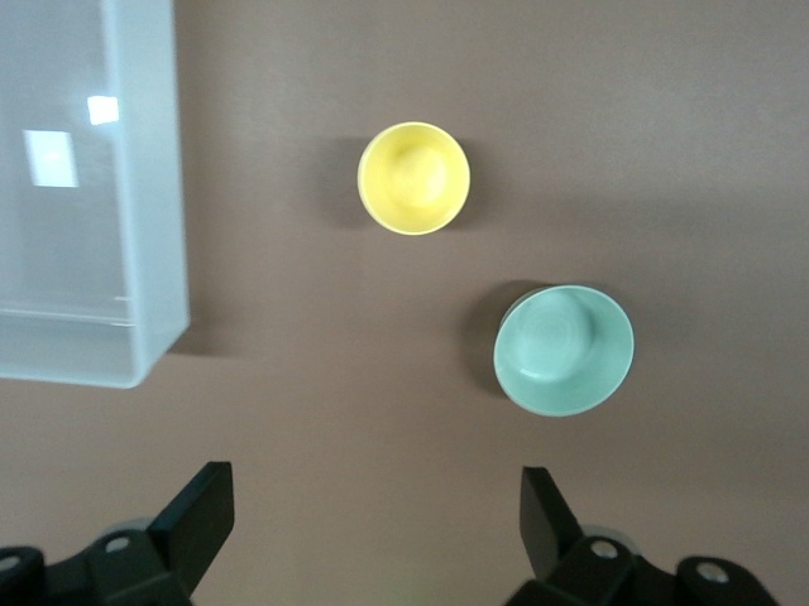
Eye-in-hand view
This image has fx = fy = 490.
fingertips to the small white label at pixel (52, 164) under 20 centimetres? Reply YES or NO. NO
